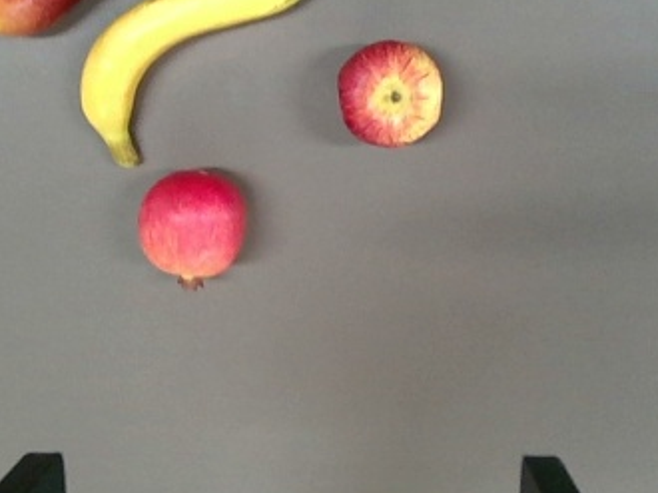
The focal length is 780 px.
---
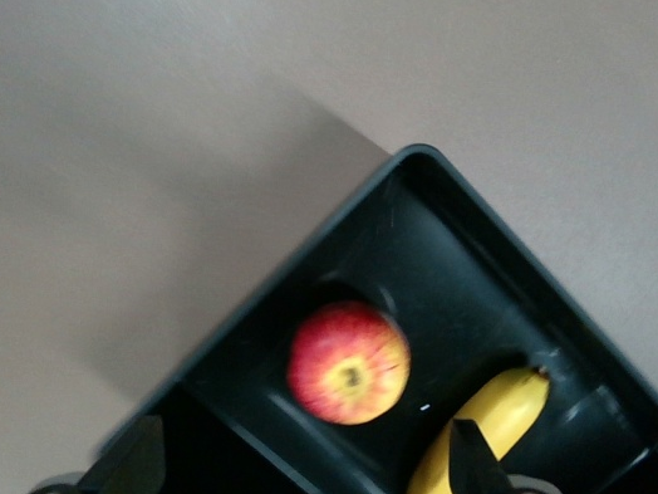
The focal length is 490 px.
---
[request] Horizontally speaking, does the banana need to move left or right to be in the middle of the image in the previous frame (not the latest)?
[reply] Right
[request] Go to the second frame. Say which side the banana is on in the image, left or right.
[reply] Right
